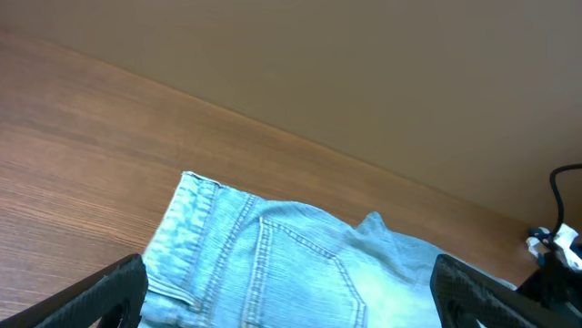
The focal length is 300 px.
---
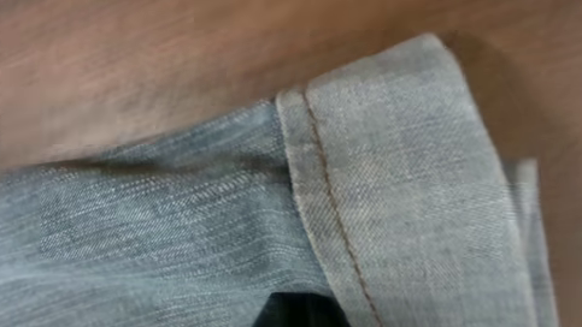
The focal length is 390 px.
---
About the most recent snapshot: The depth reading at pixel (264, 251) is 8.9 cm.
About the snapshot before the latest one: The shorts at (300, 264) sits 33.5 cm from the camera.
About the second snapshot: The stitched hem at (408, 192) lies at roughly 7.8 cm from the camera.
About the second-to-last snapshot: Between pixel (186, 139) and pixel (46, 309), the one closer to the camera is pixel (46, 309).
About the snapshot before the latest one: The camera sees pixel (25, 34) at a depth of 49.2 cm.
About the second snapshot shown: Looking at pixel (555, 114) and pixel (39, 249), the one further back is pixel (39, 249).
